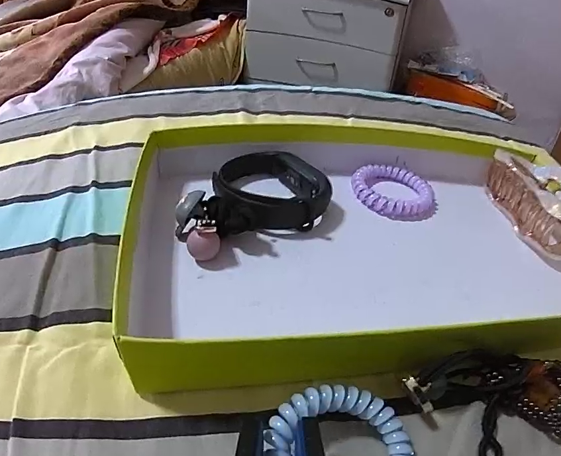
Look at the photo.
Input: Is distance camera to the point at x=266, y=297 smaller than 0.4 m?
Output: yes
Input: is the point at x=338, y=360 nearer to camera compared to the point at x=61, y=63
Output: yes
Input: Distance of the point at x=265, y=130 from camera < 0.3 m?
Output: yes
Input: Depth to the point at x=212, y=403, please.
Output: 0.137 m
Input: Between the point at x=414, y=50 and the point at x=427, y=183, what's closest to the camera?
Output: the point at x=427, y=183
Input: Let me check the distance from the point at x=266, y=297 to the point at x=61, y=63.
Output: 0.674 m
